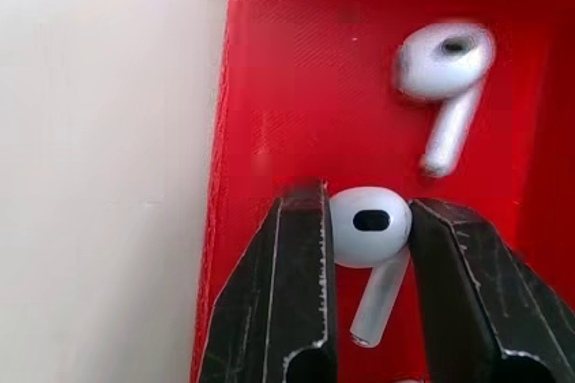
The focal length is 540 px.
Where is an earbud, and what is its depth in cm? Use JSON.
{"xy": [444, 60], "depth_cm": 10.8}
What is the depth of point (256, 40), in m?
0.109
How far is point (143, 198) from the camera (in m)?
0.111
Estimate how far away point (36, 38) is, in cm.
10.5
